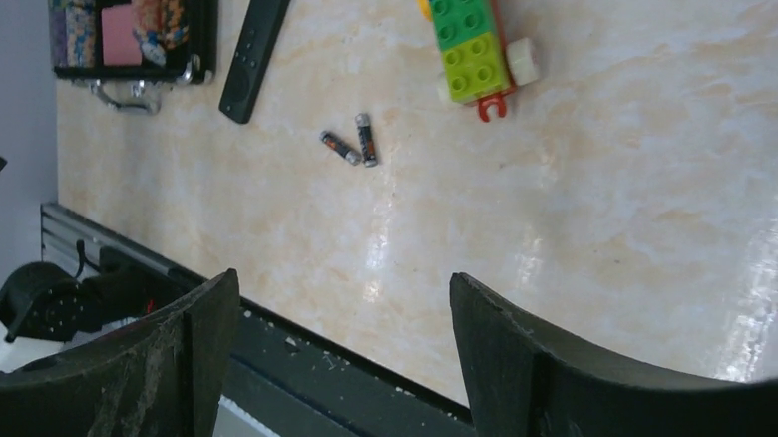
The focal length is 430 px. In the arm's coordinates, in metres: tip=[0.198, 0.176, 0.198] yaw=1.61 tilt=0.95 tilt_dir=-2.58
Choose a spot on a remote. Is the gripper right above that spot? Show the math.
Remote: pixel (265, 18)
Where the gripper would land: (499, 231)
Offset right in the picture ≈ -0.205 m
Offset up in the picture ≈ 0.180 m
Picture right, in the arm's axes = (cos(yaw), sin(yaw)) = (cos(1.61), sin(1.61)) = (-0.039, 0.999)
Picture up, in the arm's axes = (-sin(yaw), cos(yaw)) = (-0.999, -0.039)
Move = offset right × picture right + offset up × picture up = -0.205 × (-0.039, 0.999) + 0.180 × (-0.999, -0.039) = (-0.172, -0.212) m
New position = tip + move = (0.198, 0.176) + (-0.172, -0.212) = (0.026, -0.036) m
Distance to move = √((-0.172)² + (-0.212)²) = 0.273 m
Lined up (within 0.02 m)? 0.273 ≥ 0.02, so no
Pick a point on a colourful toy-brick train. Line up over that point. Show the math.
Colourful toy-brick train: pixel (488, 65)
Where the gripper would land: (499, 231)
Offset right in the picture ≈ 0.006 m (measured in the arm's xy plane; from this camera angle, the point appears left of the landing spot)
Offset up in the picture ≈ 0.101 m
Picture right, in the arm's axes = (cos(yaw), sin(yaw)) = (cos(1.61), sin(1.61)) = (-0.039, 0.999)
Picture up, in the arm's axes = (-sin(yaw), cos(yaw)) = (-0.999, -0.039)
Move = offset right × picture right + offset up × picture up = 0.006 × (-0.039, 0.999) + 0.101 × (-0.999, -0.039) = (-0.101, 0.002) m
New position = tip + move = (0.198, 0.176) + (-0.101, 0.002) = (0.097, 0.178) m
Distance to move = √((-0.101)² + 0.002²) = 0.101 m
Lined up before the move (within 0.02 m)? 0.101 ≥ 0.02, so no
